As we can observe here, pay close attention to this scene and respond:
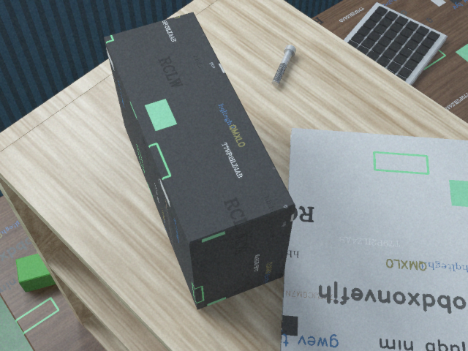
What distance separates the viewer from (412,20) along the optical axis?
104.7cm

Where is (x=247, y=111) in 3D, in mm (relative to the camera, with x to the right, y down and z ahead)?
(10, -49, 496)

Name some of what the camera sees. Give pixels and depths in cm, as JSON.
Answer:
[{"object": "box", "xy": [201, 159], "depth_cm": 35.6}]

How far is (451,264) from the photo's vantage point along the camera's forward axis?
41.7 centimetres

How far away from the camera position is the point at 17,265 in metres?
0.79

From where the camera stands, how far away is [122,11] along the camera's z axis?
1262 millimetres

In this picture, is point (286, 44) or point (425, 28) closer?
point (286, 44)

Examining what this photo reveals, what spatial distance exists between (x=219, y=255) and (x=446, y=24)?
0.84 meters

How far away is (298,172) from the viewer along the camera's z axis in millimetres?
455

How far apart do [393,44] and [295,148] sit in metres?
0.61

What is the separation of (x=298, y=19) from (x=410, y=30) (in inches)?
21.33

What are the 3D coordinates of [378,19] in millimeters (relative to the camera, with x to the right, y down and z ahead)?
(235, -254, 1043)

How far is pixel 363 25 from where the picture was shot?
103.7 cm

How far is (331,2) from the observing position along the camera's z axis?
1731 millimetres

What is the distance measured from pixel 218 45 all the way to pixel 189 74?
15.2 centimetres

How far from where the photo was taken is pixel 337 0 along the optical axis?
1.74 meters

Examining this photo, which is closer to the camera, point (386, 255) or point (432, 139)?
point (386, 255)

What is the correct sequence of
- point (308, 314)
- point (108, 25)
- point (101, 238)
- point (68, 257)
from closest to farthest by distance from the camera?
point (308, 314) → point (101, 238) → point (68, 257) → point (108, 25)
